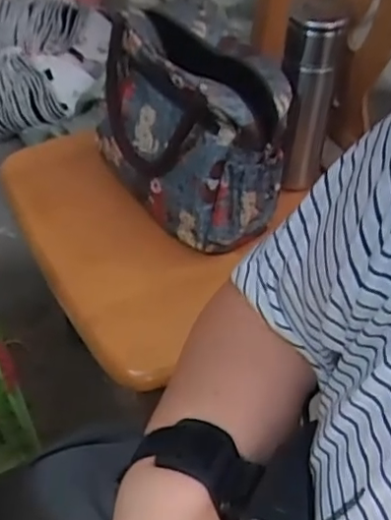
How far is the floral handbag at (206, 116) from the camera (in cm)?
70.9
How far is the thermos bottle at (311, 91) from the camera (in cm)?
72.4
